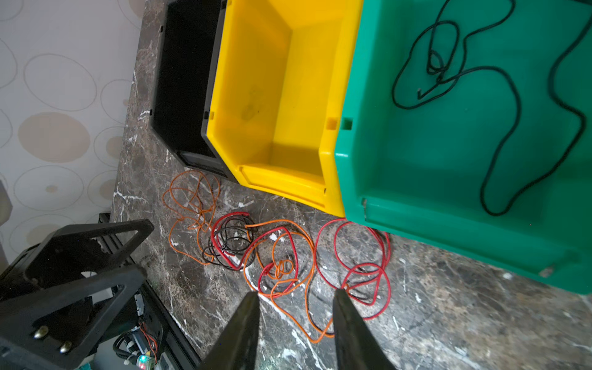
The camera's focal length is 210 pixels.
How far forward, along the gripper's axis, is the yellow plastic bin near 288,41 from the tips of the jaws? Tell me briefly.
20.7 centimeters or so.
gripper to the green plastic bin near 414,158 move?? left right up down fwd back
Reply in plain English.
9.4 centimeters right, 3.1 centimeters up and 8.9 centimeters forward in the gripper frame.
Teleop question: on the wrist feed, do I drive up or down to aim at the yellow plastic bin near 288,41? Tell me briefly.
Move up in the image.
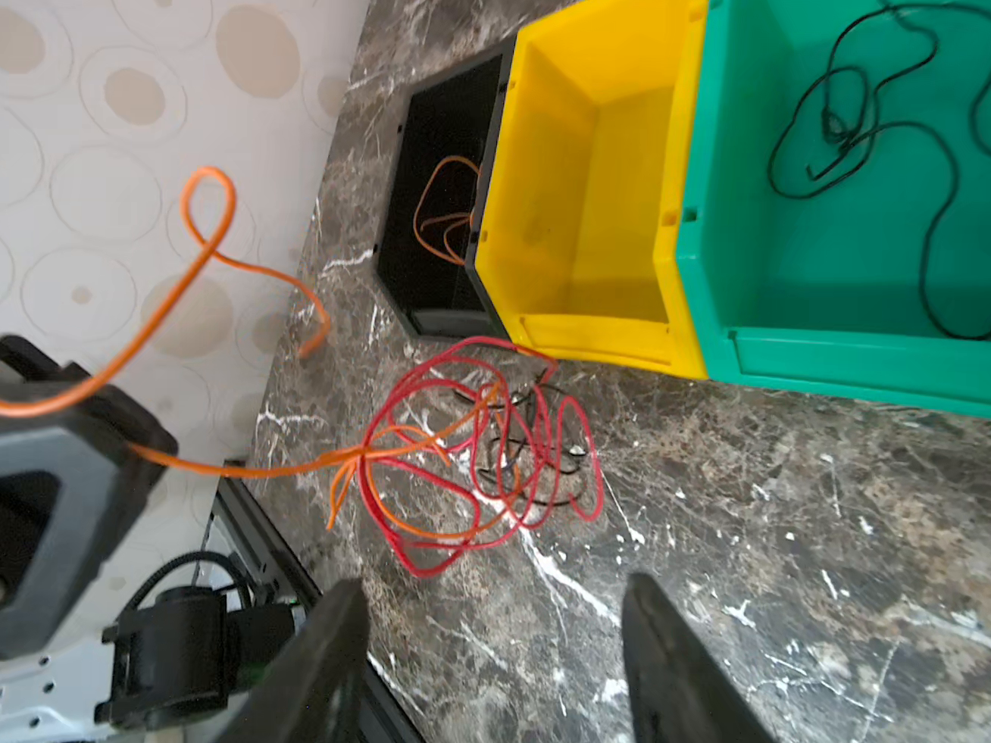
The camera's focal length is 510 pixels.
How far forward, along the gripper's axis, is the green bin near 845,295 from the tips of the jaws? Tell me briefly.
14.1 centimeters or so.
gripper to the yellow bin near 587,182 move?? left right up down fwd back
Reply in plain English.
6.7 centimeters right, 0.6 centimeters up and 28.2 centimeters forward in the gripper frame.
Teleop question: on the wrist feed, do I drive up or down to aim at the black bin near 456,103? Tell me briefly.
Move up in the image.
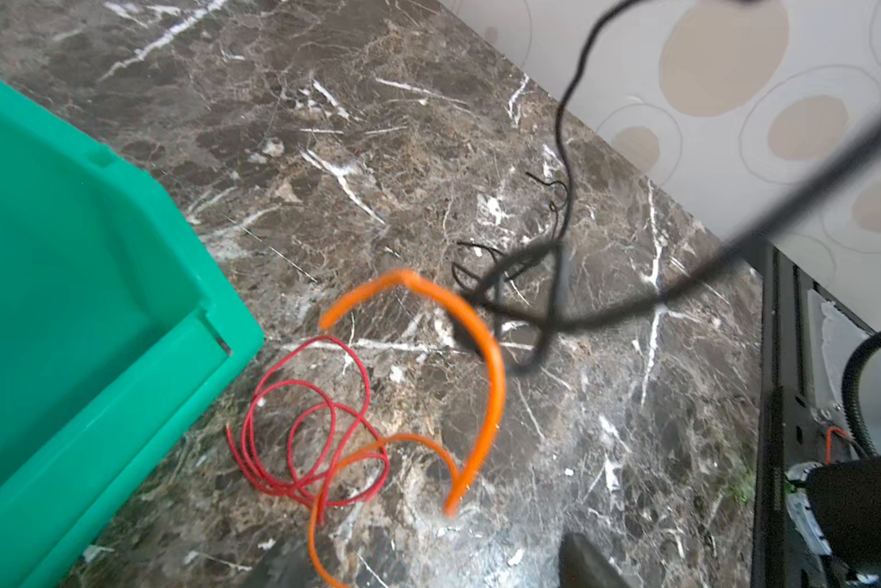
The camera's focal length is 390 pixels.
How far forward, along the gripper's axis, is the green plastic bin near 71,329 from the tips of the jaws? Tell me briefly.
8.7 centimeters or so.
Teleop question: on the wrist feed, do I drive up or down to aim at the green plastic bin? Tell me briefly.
Move up in the image.
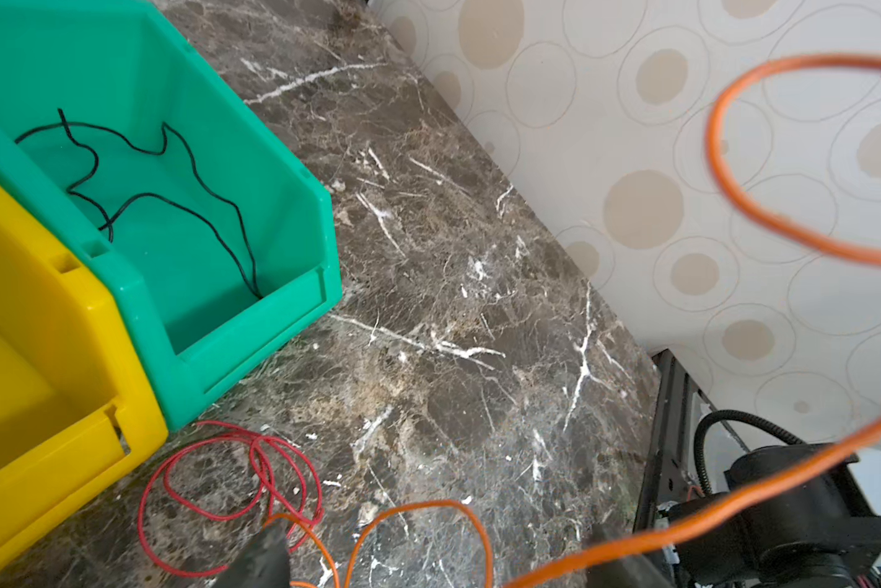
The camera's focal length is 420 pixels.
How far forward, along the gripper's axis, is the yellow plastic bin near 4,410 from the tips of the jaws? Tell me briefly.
7.5 centimeters or so.
